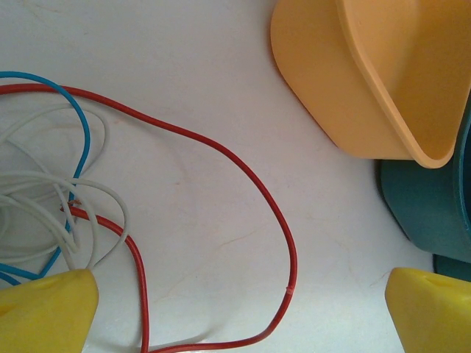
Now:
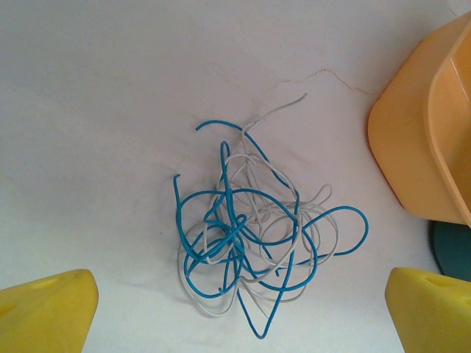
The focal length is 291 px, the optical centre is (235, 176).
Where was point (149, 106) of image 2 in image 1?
out of view
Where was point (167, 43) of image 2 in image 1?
out of view
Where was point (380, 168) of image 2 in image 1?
[298, 97]
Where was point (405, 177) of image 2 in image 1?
[330, 104]
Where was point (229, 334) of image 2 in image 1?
out of view
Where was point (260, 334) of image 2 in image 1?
out of view
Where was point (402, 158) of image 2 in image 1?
[320, 75]
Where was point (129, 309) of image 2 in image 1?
out of view
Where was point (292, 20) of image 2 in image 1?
out of view
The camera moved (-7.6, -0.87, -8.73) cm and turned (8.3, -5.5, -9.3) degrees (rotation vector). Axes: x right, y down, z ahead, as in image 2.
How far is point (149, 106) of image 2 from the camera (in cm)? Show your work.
Match in image 1: out of view, so can't triangulate
Estimated depth ~ 17.5 cm
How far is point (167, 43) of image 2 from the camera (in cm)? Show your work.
Match in image 1: out of view, so can't triangulate
Estimated depth ~ 18.3 cm
